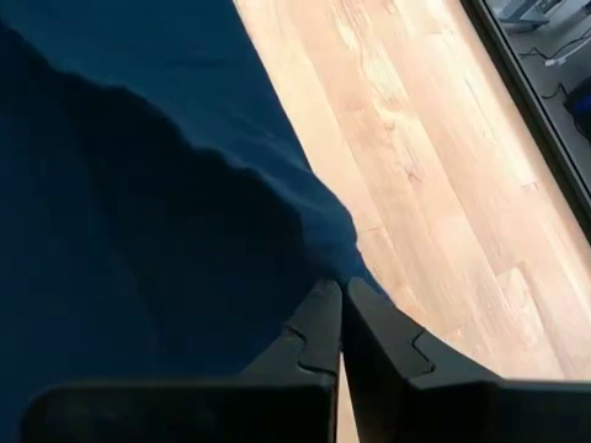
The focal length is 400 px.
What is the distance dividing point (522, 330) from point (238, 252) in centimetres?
27.0

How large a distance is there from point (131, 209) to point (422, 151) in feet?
0.858

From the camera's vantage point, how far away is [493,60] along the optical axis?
469 mm

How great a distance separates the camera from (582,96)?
211.2 centimetres

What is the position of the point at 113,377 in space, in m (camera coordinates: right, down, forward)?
(-0.097, 0.083, 0.215)

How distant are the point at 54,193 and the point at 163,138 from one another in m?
0.071

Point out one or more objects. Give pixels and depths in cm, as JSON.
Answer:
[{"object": "black frame rail", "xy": [562, 160], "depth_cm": 42.9}, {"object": "dark fabric", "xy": [95, 211], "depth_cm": 24.4}]

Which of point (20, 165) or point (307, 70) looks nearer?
point (20, 165)

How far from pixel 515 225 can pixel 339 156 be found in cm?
19.9

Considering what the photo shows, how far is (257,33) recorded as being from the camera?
345mm

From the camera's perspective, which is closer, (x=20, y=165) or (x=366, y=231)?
(x=20, y=165)

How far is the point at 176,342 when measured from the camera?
0.747 ft

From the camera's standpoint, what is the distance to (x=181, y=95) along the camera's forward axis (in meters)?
0.278

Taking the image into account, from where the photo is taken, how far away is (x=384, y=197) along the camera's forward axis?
13.29 inches

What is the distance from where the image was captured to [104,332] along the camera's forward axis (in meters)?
0.221

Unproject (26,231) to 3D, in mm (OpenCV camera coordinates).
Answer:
(-151, 6, 227)

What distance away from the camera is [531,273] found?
0.375 metres

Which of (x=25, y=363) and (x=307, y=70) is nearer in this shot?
(x=25, y=363)
